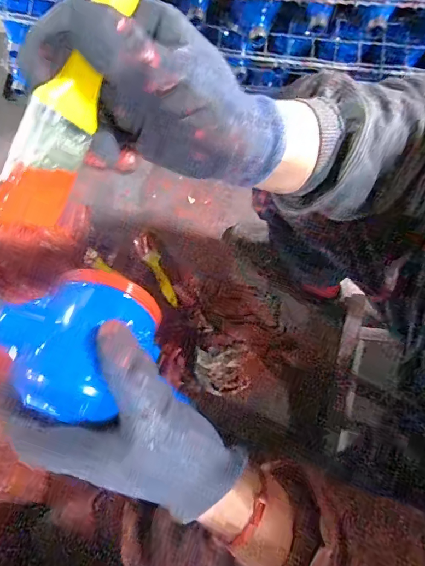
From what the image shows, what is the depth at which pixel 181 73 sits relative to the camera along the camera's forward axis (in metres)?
0.185

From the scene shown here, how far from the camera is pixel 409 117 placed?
0.300 meters

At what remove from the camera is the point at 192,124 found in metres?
0.200

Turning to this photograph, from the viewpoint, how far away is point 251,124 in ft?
0.744

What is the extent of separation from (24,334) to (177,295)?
547 millimetres

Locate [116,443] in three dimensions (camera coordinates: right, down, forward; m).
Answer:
(-0.055, 0.088, 0.206)

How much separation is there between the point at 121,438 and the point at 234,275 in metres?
0.605

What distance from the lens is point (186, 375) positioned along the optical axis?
716 millimetres

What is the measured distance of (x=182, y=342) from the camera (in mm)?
739

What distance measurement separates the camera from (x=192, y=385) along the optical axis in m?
0.711

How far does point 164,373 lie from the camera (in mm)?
703

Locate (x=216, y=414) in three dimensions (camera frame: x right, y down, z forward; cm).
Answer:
(0.1, 23.7, 69.5)

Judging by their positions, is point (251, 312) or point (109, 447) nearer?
point (109, 447)

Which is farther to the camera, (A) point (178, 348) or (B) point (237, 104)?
(A) point (178, 348)

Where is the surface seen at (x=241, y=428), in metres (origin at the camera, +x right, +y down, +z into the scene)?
(0.044, 0.261, 0.695)

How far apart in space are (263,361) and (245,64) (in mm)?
518

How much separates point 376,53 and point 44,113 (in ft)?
2.162

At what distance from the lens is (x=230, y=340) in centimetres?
76.2

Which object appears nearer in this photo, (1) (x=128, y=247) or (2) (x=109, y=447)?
(2) (x=109, y=447)

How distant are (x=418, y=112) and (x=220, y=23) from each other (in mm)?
410

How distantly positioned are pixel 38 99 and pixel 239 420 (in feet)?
2.117
